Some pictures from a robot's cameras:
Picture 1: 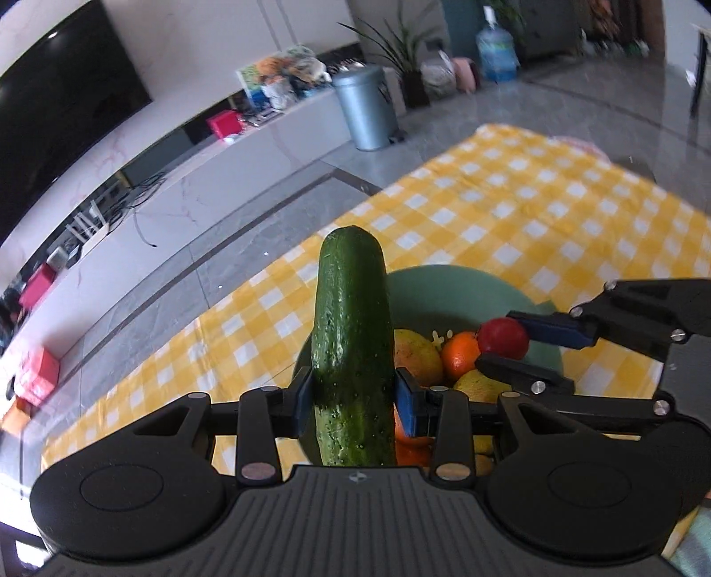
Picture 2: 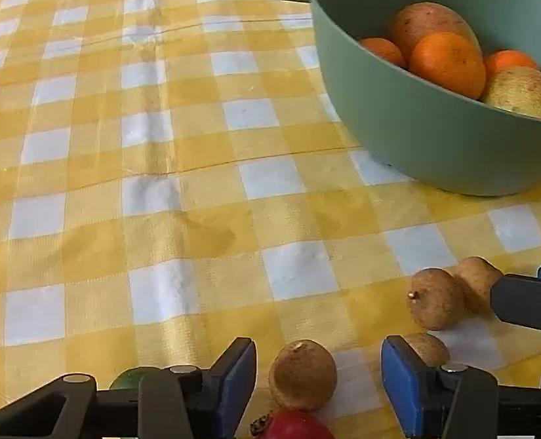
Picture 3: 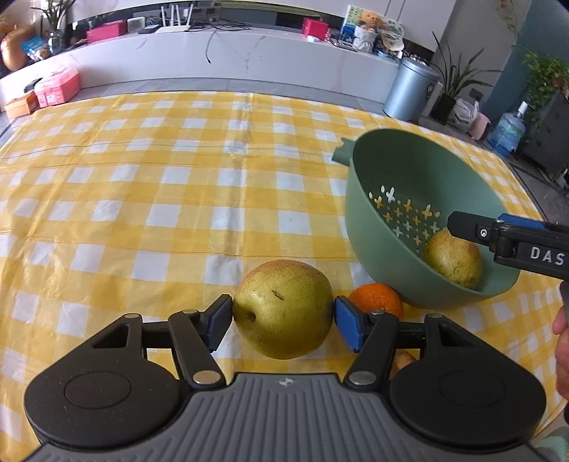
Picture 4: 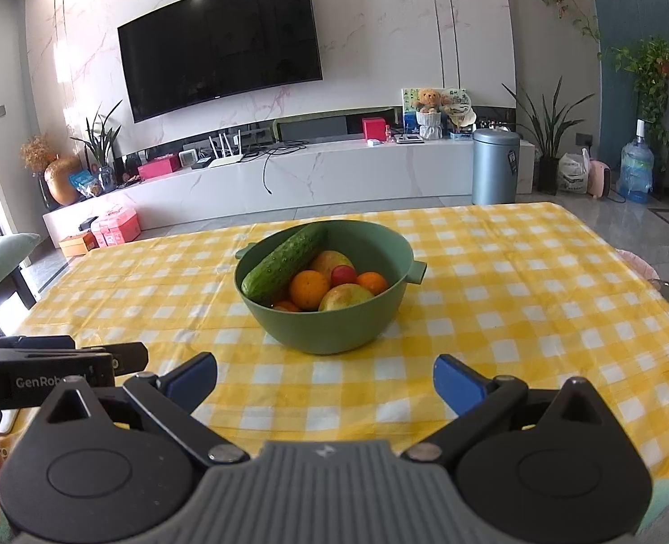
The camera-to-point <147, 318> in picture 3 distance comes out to 17.1 cm.
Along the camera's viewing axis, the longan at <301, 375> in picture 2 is 16.6 cm out.
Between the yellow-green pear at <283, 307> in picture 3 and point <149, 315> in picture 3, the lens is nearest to the yellow-green pear at <283, 307> in picture 3.
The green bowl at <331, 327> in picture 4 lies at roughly 29.8 cm from the camera.
